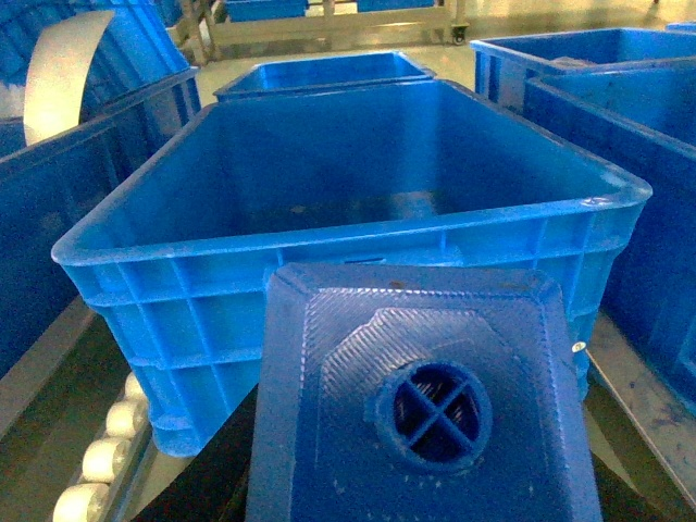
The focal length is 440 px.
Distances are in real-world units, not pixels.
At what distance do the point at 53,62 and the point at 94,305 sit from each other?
46.7cm

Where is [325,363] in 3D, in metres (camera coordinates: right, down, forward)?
(-0.004, 0.013, 0.062)

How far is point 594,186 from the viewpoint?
260 mm

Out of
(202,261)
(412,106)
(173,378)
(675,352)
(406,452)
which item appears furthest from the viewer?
(412,106)

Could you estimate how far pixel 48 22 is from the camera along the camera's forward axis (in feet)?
1.959

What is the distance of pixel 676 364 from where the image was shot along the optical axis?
30.8 centimetres

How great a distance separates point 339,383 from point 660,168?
33.5 cm

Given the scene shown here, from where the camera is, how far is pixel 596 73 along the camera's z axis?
543mm

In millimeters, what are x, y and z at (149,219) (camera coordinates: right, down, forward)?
(-152, -39, 320)

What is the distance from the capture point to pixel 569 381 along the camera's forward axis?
0.209ft

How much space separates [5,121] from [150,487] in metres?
0.581

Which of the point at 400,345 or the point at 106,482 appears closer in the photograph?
the point at 400,345

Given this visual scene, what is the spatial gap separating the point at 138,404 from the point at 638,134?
0.447 meters

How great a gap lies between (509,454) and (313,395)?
0.093 feet

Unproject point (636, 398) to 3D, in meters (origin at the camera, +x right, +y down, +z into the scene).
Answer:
(0.188, 0.085, 0.293)

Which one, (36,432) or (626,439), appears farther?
(36,432)

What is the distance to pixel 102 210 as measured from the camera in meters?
0.268

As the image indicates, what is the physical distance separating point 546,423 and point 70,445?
39.7 cm

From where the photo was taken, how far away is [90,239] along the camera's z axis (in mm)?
240

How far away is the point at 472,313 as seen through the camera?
6.4 cm

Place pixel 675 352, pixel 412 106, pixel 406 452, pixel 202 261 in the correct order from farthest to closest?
pixel 412 106 > pixel 675 352 > pixel 202 261 > pixel 406 452

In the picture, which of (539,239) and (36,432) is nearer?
(539,239)

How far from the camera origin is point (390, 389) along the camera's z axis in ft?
0.201
